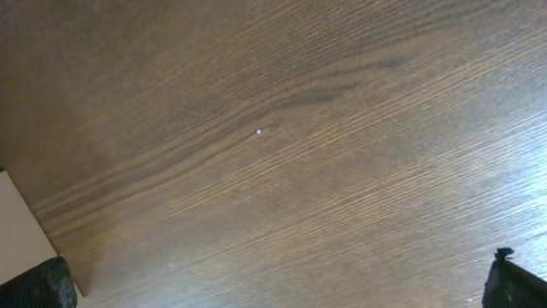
From the camera, how far is the spot at <326, 174>? roughly 30.7 cm
From the camera, how far is the spot at <492, 238>? roughly 29.6 cm
From the camera, how far is the spot at <170, 42>? roughly 30.1 cm
